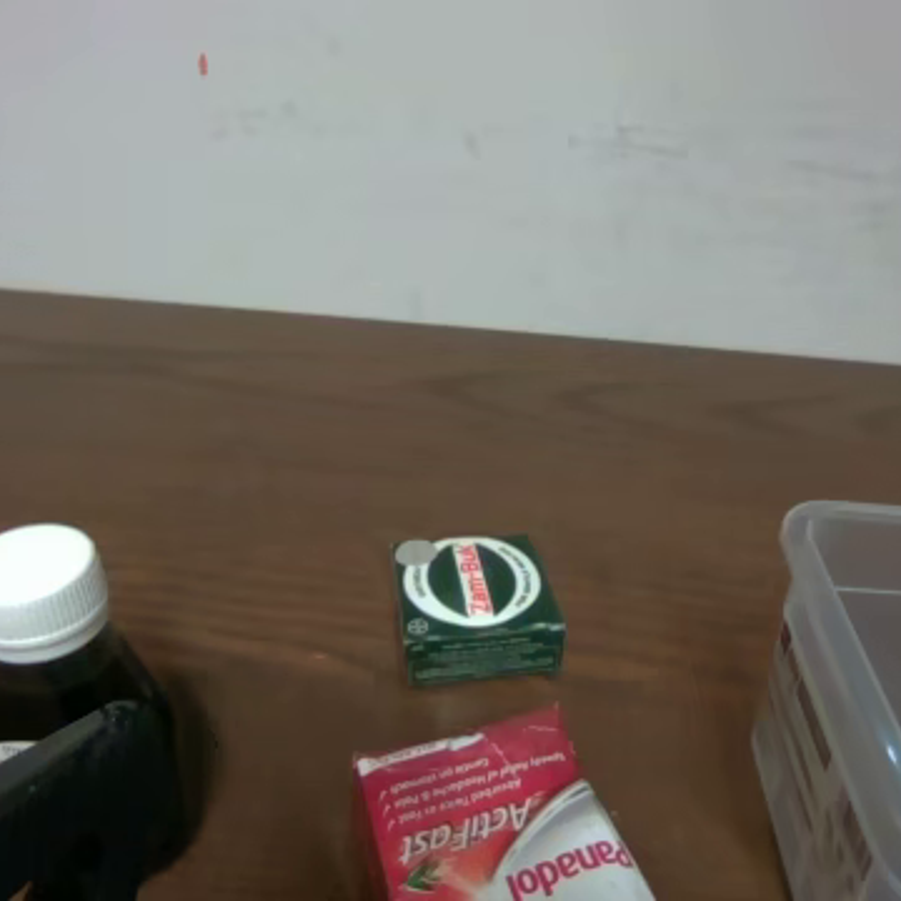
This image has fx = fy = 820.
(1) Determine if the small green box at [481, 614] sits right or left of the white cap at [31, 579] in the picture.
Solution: right
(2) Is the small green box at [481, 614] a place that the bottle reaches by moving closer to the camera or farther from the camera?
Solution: farther
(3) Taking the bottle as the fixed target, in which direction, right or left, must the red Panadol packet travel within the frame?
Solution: left
